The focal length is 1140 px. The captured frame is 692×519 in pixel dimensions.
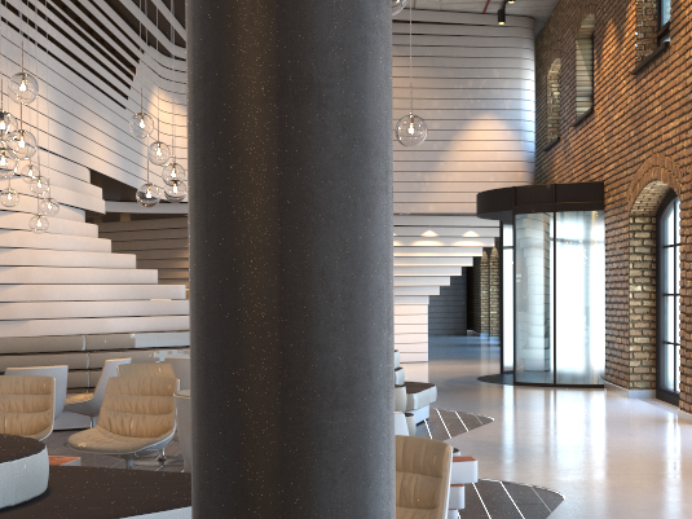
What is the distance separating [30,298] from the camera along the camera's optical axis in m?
11.3

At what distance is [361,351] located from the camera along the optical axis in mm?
1962

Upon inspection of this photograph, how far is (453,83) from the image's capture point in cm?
2025

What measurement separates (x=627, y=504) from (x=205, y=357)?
5563 millimetres

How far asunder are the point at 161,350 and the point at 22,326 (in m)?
1.55

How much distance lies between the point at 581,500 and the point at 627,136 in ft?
26.0

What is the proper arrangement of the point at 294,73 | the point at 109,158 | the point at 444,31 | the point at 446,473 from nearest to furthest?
the point at 294,73 → the point at 446,473 → the point at 109,158 → the point at 444,31

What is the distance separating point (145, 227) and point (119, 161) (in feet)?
17.7

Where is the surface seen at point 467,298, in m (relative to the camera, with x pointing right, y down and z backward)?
(4.16, 1.36, -39.67)

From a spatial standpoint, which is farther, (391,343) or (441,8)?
(441,8)

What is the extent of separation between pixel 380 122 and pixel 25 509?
8.14ft

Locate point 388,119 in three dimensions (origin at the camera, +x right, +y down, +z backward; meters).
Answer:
(0.07, -0.25, -2.06)

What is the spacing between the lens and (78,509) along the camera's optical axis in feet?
12.8

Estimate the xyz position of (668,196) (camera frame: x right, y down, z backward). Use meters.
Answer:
(3.71, -0.72, -13.59)

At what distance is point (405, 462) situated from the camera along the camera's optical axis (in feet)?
13.9

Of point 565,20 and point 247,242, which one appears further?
point 565,20

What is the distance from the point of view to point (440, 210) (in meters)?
20.1

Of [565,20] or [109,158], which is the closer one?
[109,158]

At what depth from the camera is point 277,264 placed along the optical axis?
1918 millimetres

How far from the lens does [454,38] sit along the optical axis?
66.4ft

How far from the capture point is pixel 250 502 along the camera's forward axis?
1.92m

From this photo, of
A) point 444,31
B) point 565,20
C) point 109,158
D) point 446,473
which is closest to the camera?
point 446,473

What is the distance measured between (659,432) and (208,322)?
928cm
